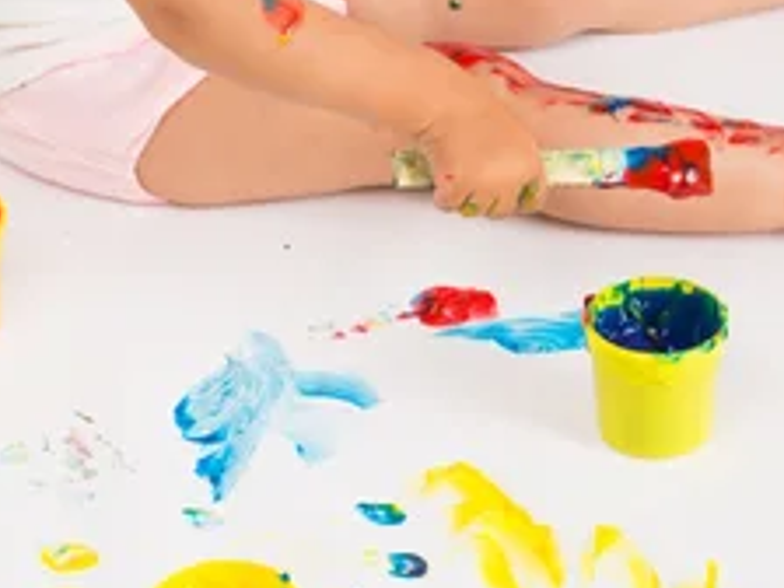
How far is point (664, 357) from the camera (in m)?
2.127
